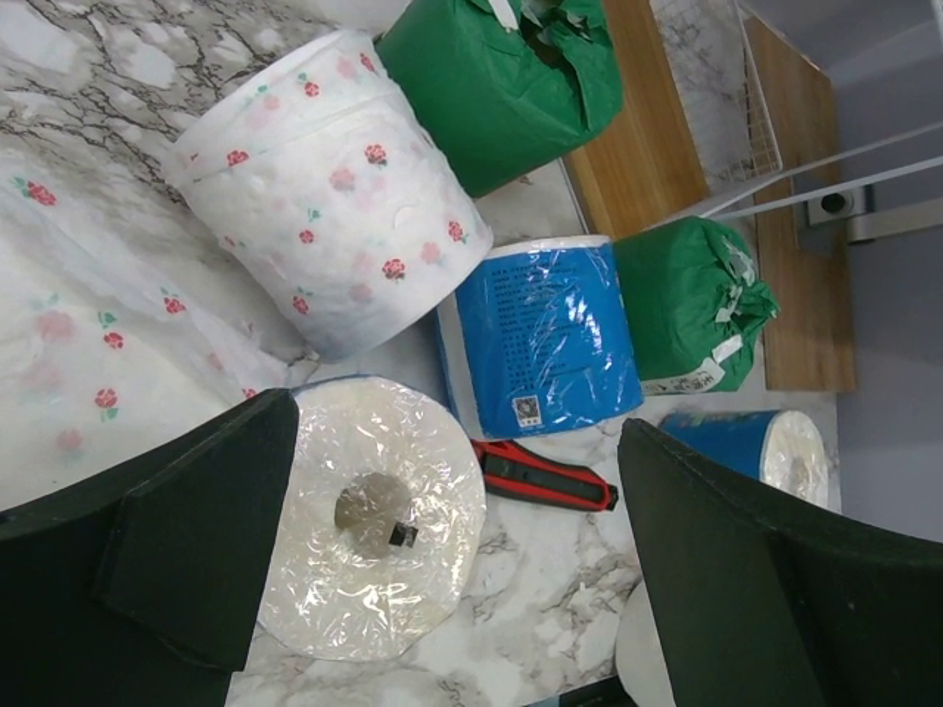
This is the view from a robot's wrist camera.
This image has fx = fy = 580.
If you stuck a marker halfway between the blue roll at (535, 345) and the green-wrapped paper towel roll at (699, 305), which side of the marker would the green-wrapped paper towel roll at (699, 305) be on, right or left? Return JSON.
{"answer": "right"}
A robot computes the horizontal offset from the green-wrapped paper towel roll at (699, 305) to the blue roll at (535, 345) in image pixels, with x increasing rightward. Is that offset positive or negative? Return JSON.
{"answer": "negative"}
